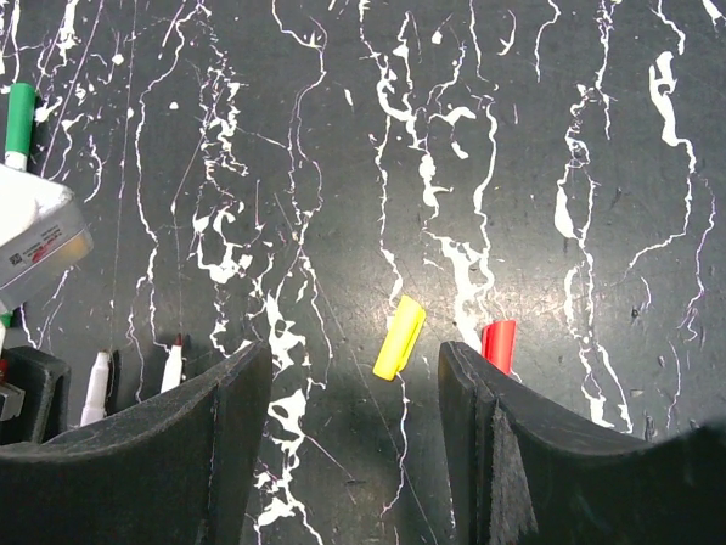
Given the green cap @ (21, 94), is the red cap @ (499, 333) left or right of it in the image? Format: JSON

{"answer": "right"}

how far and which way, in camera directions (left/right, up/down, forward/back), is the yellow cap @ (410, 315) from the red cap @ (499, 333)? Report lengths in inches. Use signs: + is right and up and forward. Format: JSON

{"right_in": -1.7, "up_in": 0.3, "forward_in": 0.2}

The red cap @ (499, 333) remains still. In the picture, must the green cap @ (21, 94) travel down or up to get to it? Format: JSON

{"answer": "down"}

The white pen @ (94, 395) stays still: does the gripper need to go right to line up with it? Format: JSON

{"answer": false}

